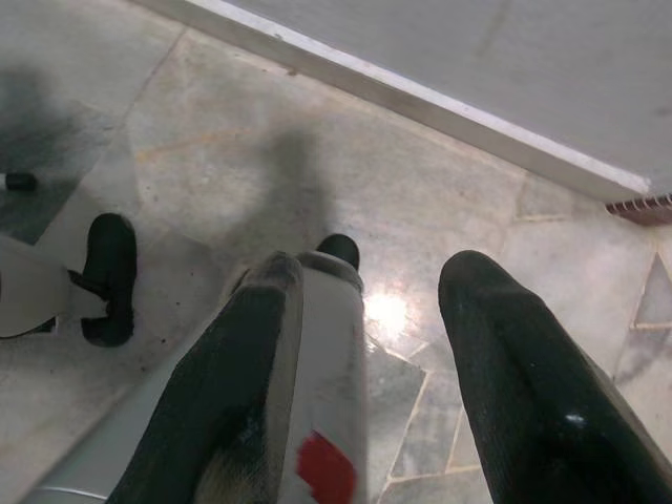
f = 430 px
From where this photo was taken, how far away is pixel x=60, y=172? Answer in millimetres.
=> About 651 mm.
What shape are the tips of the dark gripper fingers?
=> The tips of the dark gripper fingers are rounded.
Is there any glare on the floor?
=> Yes, a bright spot of light reflects off the floor near the middle of the photo.
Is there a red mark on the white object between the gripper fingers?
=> Yes, there is a red mark on the white object.
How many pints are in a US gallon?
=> There are eight pints in a US gallon.
